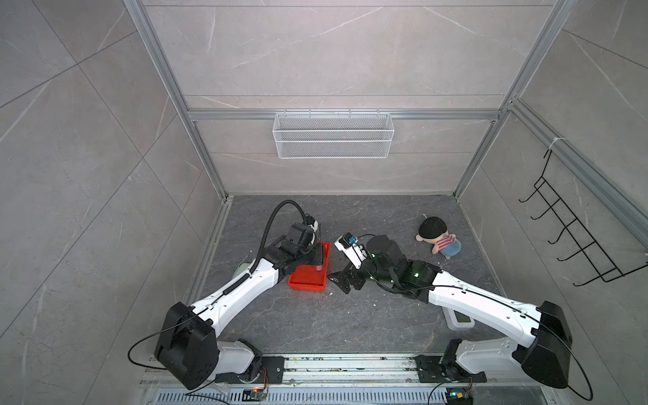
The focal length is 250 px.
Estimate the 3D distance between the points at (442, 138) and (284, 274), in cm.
87.3
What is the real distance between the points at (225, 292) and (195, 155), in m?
0.800
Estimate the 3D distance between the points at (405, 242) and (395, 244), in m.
0.541
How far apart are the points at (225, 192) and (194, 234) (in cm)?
29.9
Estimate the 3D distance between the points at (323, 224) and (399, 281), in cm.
59.7
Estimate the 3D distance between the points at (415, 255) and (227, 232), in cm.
81.6
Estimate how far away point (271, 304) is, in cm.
88.5
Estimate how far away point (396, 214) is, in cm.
115.9
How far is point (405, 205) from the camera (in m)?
1.194
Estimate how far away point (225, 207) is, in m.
1.217
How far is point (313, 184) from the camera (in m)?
1.231
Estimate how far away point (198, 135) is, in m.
0.994
